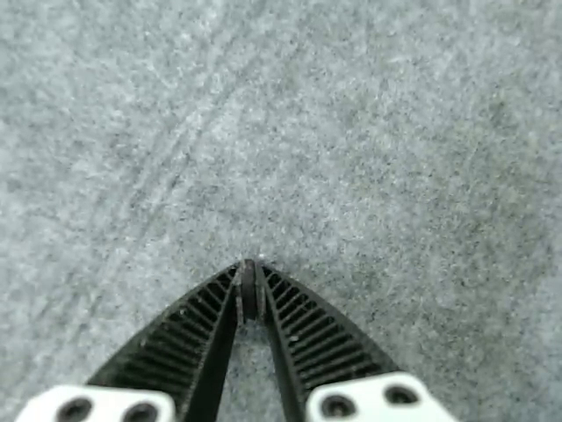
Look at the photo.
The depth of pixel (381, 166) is 13.0 cm.
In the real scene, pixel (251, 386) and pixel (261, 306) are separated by 2.9 cm, point to point.
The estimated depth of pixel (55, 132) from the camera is 12.7 cm.
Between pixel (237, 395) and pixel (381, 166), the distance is 8.5 cm.
